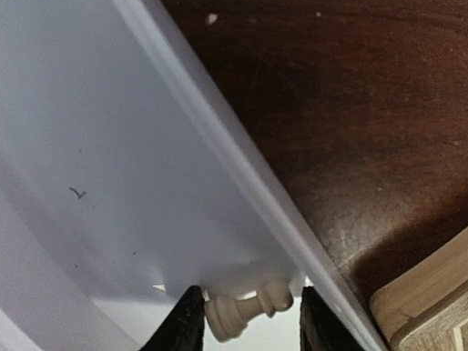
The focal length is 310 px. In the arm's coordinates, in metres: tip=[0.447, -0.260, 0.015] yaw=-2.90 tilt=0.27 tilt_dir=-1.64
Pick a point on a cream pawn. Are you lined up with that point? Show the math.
Cream pawn: at (239, 313)
Spot straight below the gripper: (253, 300)
Gap right in the picture ≈ -0.005 m
Gap up in the picture ≈ -0.004 m
Picture right, in the arm's axes = (cos(yaw), sin(yaw)) = (cos(-2.90), sin(-2.90)) = (-0.971, -0.239)
Picture up, in the arm's axes = (-sin(yaw), cos(yaw)) = (0.239, -0.971)
Move = gap right · picture right + gap up · picture up = -0.005 · (-0.971, -0.239) + (-0.004) · (0.239, -0.971) = (0.004, 0.005) m
Target = tip + move = (0.447, -0.260) + (0.004, 0.005) = (0.451, -0.255) m
Length of the move = √(0.004² + 0.005²) = 0.006 m
Lined up (within 0.02 m)? 0.006 < 0.02, so yes
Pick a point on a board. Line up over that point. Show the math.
Board: at (460, 278)
Spot straight below the gripper: (253, 300)
Gap right in the picture ≈ 0.074 m
Gap up in the picture ≈ 0.005 m
Picture right, in the arm's axes = (cos(yaw), sin(yaw)) = (cos(-2.90), sin(-2.90)) = (-0.971, -0.239)
Picture up, in the arm's axes = (-sin(yaw), cos(yaw)) = (0.239, -0.971)
Move = gap right · picture right + gap up · picture up = 0.074 · (-0.971, -0.239) + 0.005 · (0.239, -0.971) = (-0.071, -0.023) m
Target = tip + move = (0.447, -0.260) + (-0.071, -0.023) = (0.376, -0.283) m
Length of the move = √((-0.071)² + (-0.023)²) = 0.075 m
Lined up already (within 0.02 m)? 0.075 ≥ 0.02, so no
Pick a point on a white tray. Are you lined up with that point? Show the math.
White tray: at (86, 142)
Spot straight below the gripper: (253, 300)
Gap right in the picture ≈ -0.049 m
Gap up in the picture ≈ 0.054 m
Picture right, in the arm's axes = (cos(yaw), sin(yaw)) = (cos(-2.90), sin(-2.90)) = (-0.971, -0.239)
Picture up, in the arm's axes = (-sin(yaw), cos(yaw)) = (0.239, -0.971)
Move = gap right · picture right + gap up · picture up = -0.049 · (-0.971, -0.239) + 0.054 · (0.239, -0.971) = (0.060, -0.041) m
Target = tip + move = (0.447, -0.260) + (0.060, -0.041) = (0.507, -0.301) m
Length of the move = √(0.060² + (-0.041)²) = 0.073 m
Lined up (within 0.02 m)? 0.073 ≥ 0.02, so no
